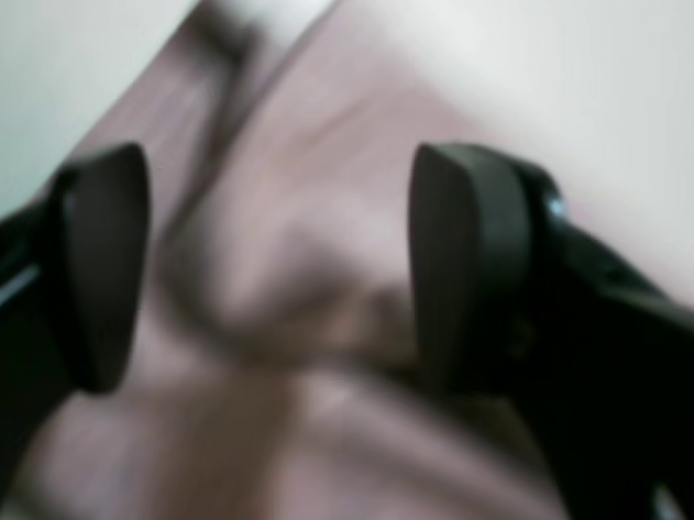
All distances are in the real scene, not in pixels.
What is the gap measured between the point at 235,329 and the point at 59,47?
0.305ft

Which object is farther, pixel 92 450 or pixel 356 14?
pixel 356 14

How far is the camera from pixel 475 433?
176 millimetres

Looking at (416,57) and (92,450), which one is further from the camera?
(416,57)

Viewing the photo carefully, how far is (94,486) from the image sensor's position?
0.141 meters

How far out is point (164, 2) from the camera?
170 mm

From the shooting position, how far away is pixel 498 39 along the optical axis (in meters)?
0.210

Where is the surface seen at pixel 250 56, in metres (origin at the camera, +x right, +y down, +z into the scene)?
(-0.030, -0.062, 0.176)

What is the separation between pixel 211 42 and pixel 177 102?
0.075ft

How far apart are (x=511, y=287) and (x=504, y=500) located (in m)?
0.113

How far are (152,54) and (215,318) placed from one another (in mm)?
79

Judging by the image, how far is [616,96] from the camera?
0.222 m

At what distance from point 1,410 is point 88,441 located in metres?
0.080

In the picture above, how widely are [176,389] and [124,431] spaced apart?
0.016m

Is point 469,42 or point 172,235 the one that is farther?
point 469,42

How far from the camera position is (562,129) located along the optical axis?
0.690 ft

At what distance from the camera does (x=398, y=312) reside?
0.579 feet

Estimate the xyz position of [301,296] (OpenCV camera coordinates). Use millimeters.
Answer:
(-13, 10, 169)

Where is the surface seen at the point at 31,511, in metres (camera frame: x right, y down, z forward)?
(-0.073, 0.058, 0.135)

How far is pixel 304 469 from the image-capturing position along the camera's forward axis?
160 millimetres

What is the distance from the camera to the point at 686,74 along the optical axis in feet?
0.775
